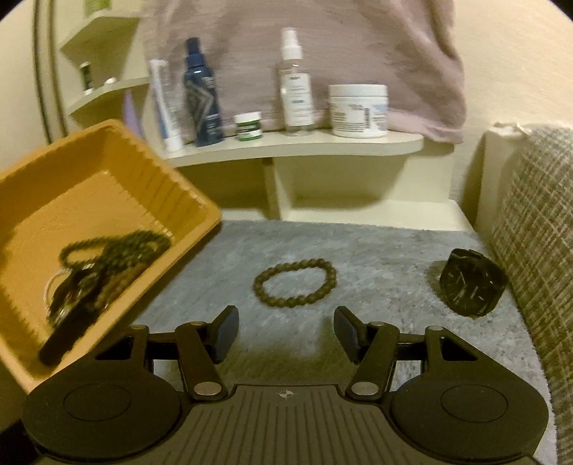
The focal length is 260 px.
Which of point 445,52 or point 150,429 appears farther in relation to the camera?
point 445,52

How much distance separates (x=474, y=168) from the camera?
0.319 m

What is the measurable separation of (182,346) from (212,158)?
0.255m

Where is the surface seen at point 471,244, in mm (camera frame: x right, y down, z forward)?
(200, -2, 236)

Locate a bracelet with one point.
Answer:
(295,283)

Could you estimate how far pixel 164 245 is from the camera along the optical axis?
11.58 inches

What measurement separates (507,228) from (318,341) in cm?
21.2

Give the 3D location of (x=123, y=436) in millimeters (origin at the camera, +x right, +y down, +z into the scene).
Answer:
(-31, 37, 35)

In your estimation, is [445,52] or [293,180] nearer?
[445,52]

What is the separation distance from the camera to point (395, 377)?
14.0 centimetres

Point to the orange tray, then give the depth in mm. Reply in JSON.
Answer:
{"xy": [107, 186], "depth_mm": 299}

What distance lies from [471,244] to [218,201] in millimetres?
354

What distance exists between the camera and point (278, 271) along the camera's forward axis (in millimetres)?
244

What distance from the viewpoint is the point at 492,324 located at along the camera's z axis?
0.152 metres

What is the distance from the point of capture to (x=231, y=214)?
14.59 inches

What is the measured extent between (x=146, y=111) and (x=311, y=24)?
29.7cm

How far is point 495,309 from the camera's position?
162 millimetres

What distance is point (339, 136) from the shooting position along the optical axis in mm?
268

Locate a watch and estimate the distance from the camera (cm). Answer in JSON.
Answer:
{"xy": [471, 286], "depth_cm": 16.2}

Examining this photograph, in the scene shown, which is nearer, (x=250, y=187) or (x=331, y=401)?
(x=331, y=401)
